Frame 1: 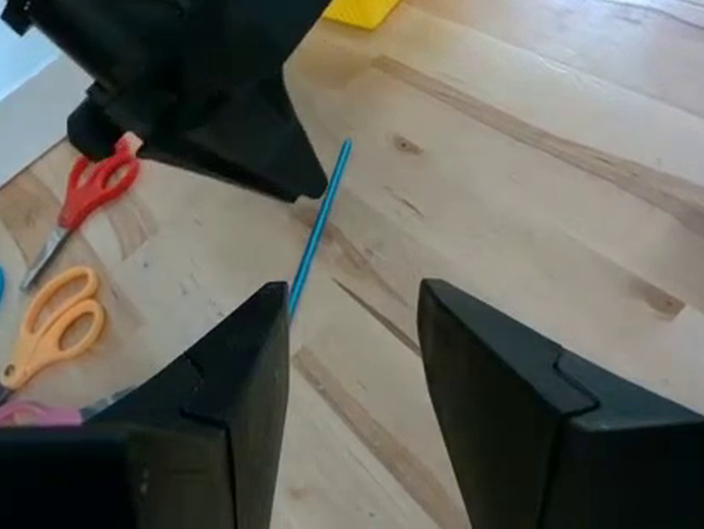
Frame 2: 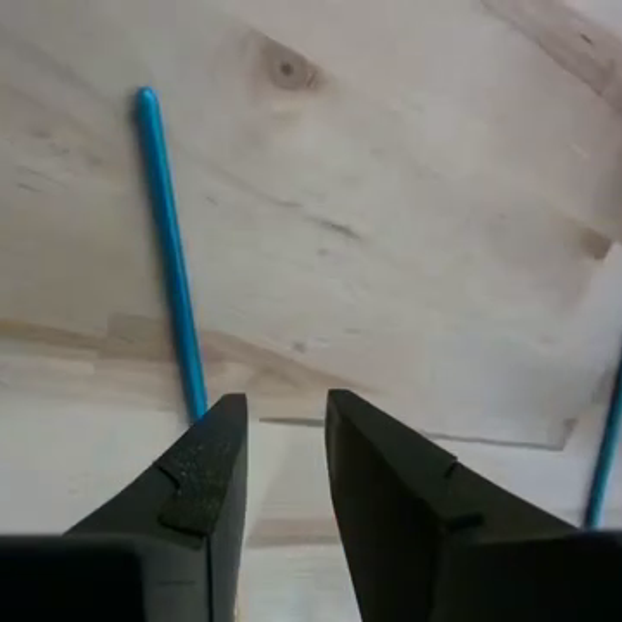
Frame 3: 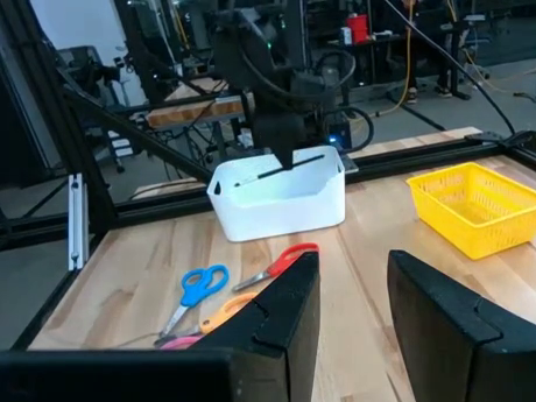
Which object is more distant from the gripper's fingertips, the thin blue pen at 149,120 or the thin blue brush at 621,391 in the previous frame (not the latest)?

thin blue brush

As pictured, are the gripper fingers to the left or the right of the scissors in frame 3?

right

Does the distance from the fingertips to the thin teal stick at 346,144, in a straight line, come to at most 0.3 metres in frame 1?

yes

